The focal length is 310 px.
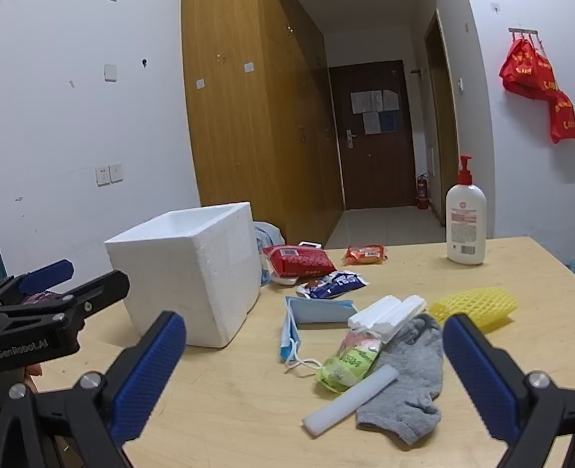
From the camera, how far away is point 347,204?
4.30 m

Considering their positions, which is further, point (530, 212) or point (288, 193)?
point (288, 193)

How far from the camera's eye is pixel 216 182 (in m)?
1.98

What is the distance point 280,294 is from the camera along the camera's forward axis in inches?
20.76

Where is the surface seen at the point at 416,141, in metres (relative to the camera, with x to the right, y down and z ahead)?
(1.720, -1.249, 3.755)

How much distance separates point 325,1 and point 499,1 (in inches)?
83.07

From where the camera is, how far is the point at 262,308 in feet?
1.60

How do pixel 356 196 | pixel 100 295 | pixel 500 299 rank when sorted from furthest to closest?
pixel 356 196
pixel 500 299
pixel 100 295

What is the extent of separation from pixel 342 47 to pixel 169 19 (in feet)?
9.30

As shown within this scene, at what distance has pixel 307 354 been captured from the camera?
35.6cm

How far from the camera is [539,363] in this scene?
22.7 cm

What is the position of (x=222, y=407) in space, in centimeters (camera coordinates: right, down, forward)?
(-7.1, 18.1, 28.3)

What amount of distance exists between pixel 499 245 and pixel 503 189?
1121 mm

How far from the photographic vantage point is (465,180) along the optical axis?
0.47 meters

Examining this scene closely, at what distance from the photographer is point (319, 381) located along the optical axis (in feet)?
0.95

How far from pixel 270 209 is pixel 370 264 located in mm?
1389

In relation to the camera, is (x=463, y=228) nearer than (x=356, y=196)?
Yes

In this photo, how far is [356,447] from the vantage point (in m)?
0.21

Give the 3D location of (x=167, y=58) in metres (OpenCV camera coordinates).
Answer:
(-0.798, -1.113, 1.648)

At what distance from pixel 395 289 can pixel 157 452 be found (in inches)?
16.17

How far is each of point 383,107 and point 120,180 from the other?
11.484ft

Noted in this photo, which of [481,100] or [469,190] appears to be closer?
[469,190]

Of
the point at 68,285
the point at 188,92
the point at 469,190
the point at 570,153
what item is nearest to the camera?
the point at 469,190
